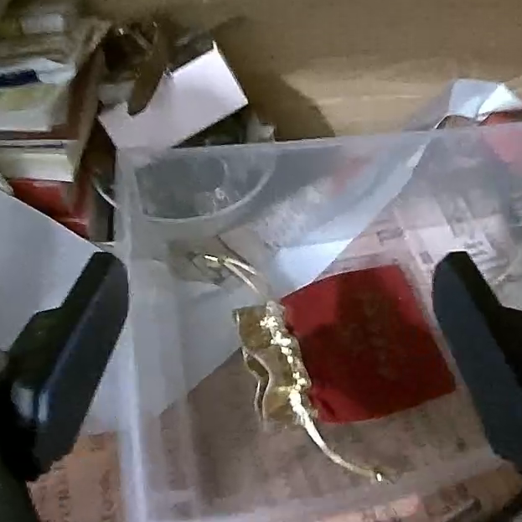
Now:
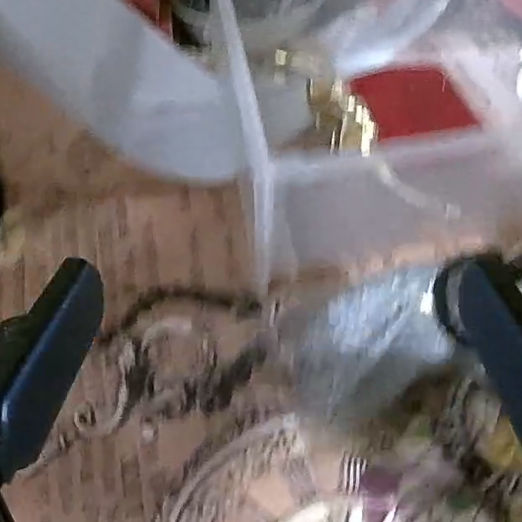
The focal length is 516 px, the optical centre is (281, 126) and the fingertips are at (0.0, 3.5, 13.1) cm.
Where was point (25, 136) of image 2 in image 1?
out of view
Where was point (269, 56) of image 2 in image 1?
[200, 254]
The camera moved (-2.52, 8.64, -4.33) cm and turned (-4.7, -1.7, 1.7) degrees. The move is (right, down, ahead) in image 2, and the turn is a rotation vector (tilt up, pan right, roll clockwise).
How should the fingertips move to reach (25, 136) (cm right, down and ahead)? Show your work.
In image 1: out of view, so can't triangulate
Depth ≈ 21.4 cm
Right of the camera ≈ -11.7 cm
Down from the camera ≈ 0.5 cm
From the fingertips = (right, down, depth) − fingertips = (-11.7, 0.5, 21.4) − (0.0, 3.5, 13.1) = (-11.7, -3.0, 8.3) cm
Between the fingers? no
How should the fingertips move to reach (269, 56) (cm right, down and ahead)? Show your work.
In image 1: (200, 254)
Lens distortion: small
With the camera's turn undone = (200, 254) rotated by (4.7, 1.7, -1.7) degrees = (220, 212)
Shift in y = 212 − 56 = 156 px
Pixels from centre = 212 − 126 = 86 px
Depth = (focal length × move down − pixels from centre × move ahead) ÷ shift = (516 × 8.64 − 86 × (-4.33)) ÷ 156 = (4458.24 − (-372.38)) ÷ 156 = 4830.62 ÷ 156 = 31.0 cm
Right of the camera = (x − centre x) × depth ÷ focal length = (269 − 281) × 31.0 ÷ 516 = -0.7 cm
Down from the camera = (y − centre y) × depth ÷ focal length = (56 − 126) × 31.0 ÷ 516 = -4.2 cm
From the fingertips = (right, down, depth) − fingertips = (-0.7, -4.2, 31.0) − (0.0, 3.5, 13.1) = (-0.7, -7.7, 17.9) cm
Between the fingers? no
